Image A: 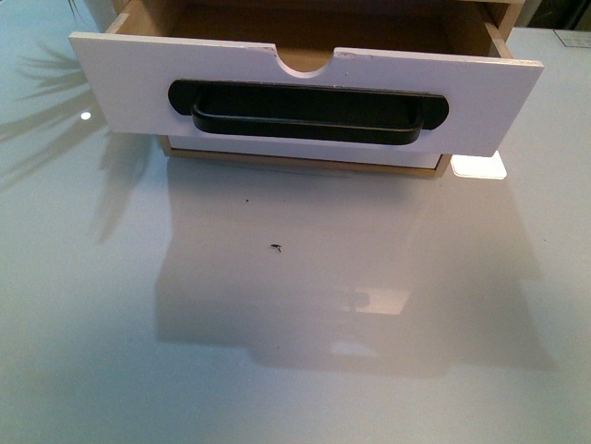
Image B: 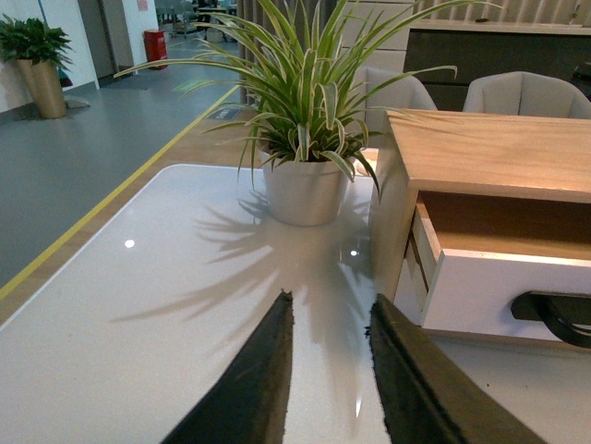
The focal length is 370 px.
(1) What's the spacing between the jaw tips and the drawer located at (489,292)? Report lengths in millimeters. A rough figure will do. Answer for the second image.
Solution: 222 mm.
